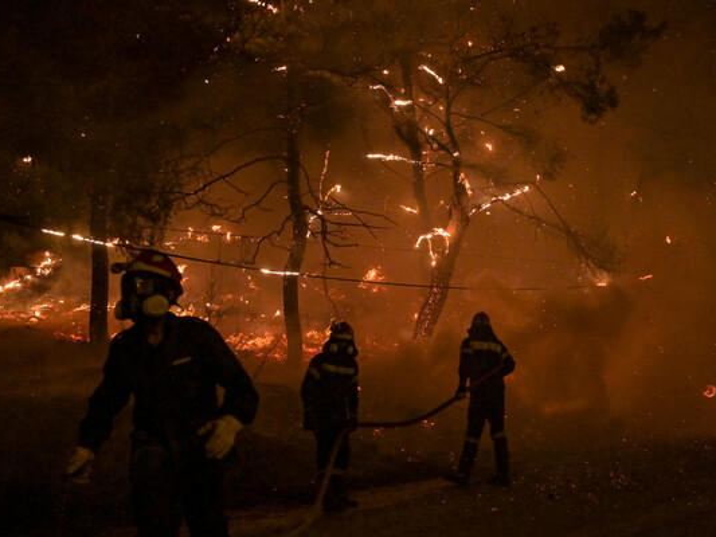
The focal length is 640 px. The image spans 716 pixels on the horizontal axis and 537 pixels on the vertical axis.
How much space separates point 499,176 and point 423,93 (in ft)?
9.59

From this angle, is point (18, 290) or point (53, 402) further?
point (18, 290)

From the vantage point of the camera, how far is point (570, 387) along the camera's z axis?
561 inches

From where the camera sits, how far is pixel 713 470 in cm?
709

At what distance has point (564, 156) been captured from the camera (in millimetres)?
16200

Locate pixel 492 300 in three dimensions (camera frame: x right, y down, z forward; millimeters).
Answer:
(3921, 921, 18643)

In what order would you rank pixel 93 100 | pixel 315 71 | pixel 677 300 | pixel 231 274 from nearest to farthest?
pixel 93 100
pixel 315 71
pixel 677 300
pixel 231 274

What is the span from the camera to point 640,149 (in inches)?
1109

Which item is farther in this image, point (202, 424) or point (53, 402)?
point (53, 402)

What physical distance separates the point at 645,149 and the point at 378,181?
11.8 m

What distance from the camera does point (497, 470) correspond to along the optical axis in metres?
7.33

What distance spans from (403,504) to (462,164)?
1063 cm

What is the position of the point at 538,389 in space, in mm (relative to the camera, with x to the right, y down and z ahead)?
(4015, 2711, 14235)

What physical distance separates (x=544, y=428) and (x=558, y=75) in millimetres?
8033

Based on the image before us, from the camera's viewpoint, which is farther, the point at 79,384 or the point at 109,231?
the point at 109,231

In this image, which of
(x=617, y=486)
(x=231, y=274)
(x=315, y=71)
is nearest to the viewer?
(x=617, y=486)

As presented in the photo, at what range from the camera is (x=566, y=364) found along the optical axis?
14645 mm

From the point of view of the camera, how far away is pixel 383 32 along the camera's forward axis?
1463 centimetres

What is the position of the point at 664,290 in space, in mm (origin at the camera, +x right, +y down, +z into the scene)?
(8032, 581, 16687)

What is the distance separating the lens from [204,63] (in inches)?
509

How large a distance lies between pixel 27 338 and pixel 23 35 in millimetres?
9970

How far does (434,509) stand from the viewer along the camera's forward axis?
6.35 metres

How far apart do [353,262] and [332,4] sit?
17559 mm
